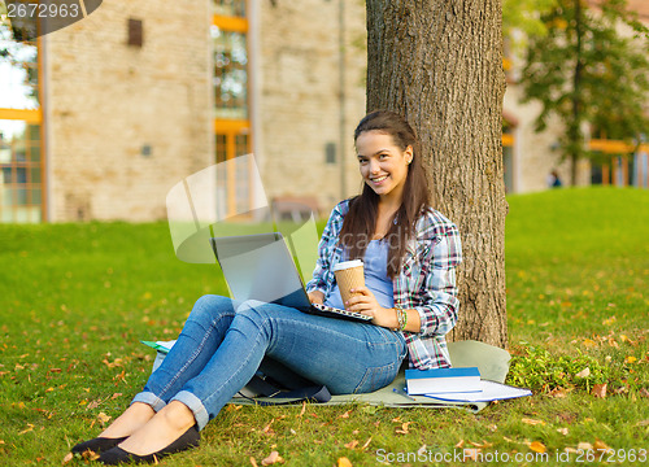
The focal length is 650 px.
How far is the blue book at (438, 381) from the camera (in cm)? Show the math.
Endpoints: (405, 383), (480, 379)
Real span: about 34.3 cm
Span in the image = sqrt((480 - 405)^2 + (383 - 379)^2) = 75 px
Distance = focal length * real span / span in the image = 650 * 34.3 / 75 = 297.3 cm
